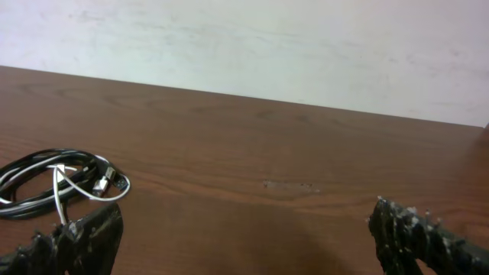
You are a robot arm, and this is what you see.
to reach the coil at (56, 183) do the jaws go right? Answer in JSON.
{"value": false}

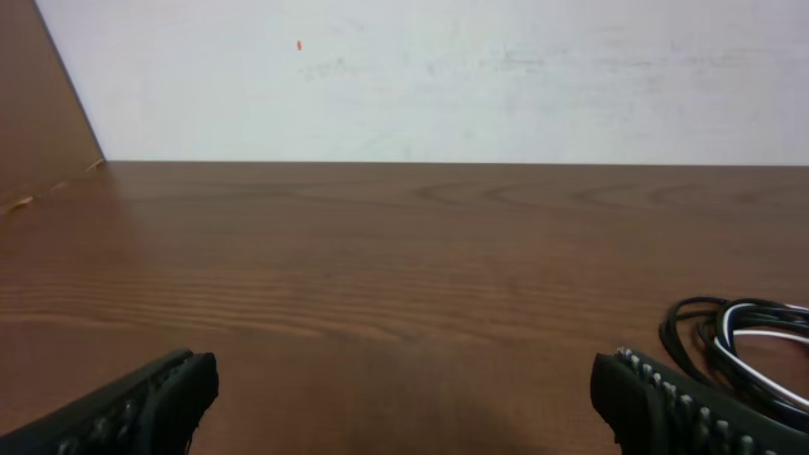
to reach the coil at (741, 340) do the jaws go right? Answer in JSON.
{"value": true}

